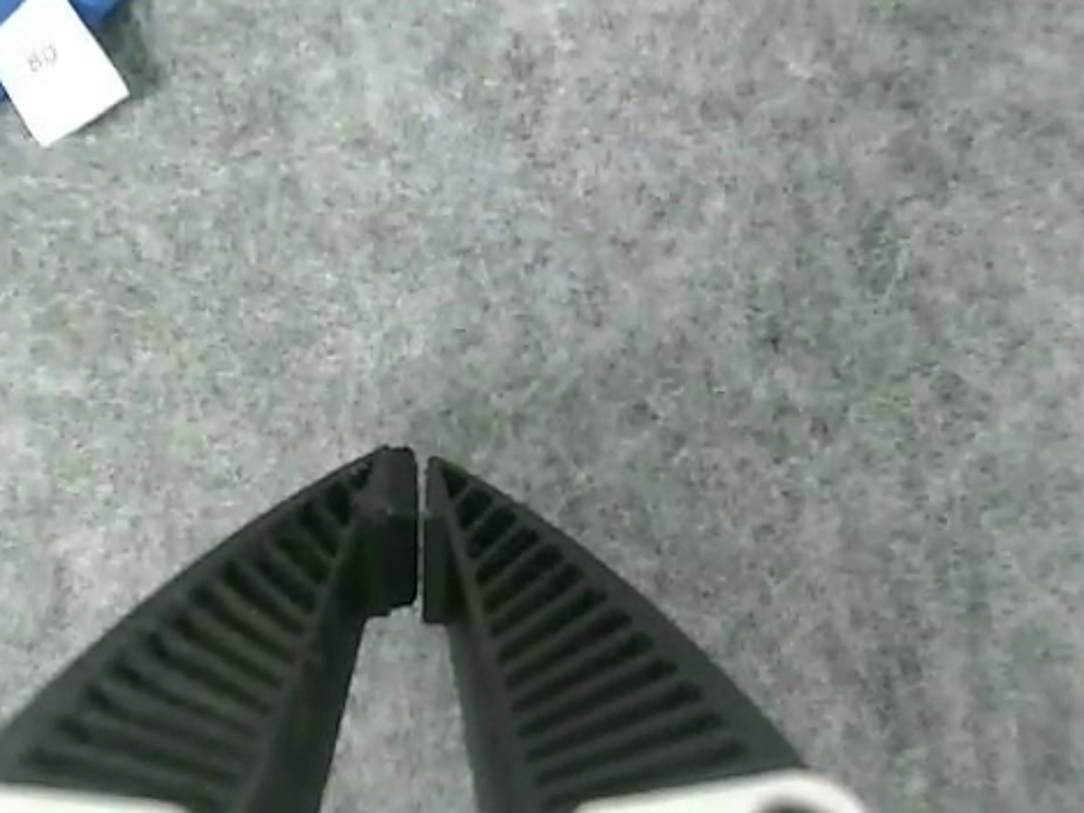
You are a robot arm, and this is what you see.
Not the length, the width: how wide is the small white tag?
1.3 centimeters.
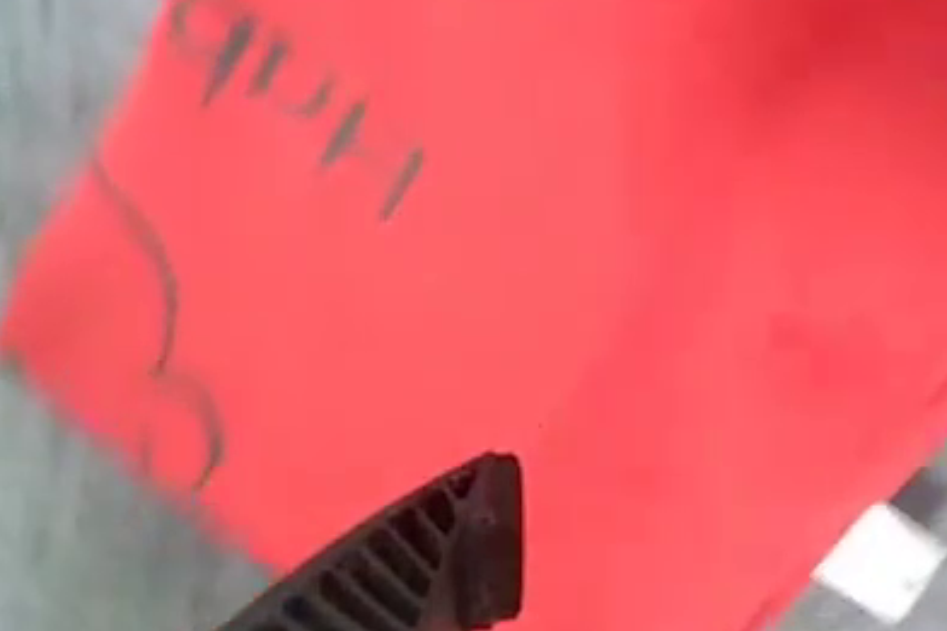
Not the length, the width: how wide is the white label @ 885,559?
1.7 centimeters.
